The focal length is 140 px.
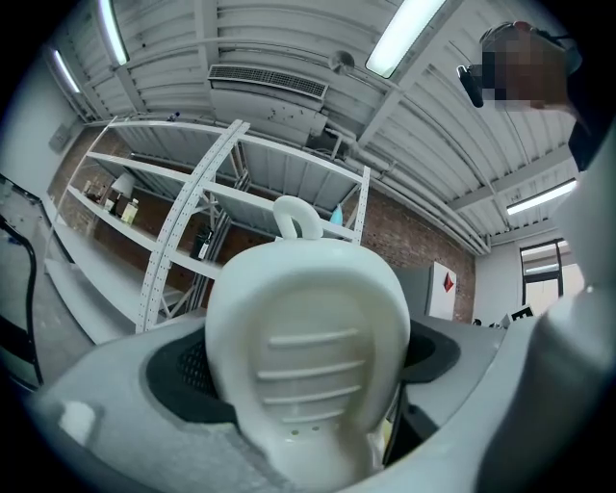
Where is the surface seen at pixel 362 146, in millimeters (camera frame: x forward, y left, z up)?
(1410, -601, 1075)

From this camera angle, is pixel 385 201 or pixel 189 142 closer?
pixel 189 142

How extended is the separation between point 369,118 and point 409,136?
50.4 centimetres

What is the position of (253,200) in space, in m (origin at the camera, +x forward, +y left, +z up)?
(0.697, 0.283, 0.210)

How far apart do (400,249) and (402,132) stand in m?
1.399

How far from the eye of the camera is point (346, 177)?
2.924ft

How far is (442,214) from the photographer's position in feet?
5.438

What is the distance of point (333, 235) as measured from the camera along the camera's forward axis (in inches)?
34.90

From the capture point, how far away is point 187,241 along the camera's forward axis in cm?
112.8

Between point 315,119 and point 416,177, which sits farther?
point 416,177

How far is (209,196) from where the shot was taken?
89.8cm

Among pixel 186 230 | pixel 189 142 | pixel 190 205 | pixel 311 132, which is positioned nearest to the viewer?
pixel 190 205

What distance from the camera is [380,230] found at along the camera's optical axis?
164.8 cm

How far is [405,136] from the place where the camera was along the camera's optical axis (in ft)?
4.018

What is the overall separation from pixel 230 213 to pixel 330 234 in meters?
0.773

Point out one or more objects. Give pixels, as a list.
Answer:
- soap dish (309,346)

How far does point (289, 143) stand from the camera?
4.666ft

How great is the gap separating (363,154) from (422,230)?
4.769ft
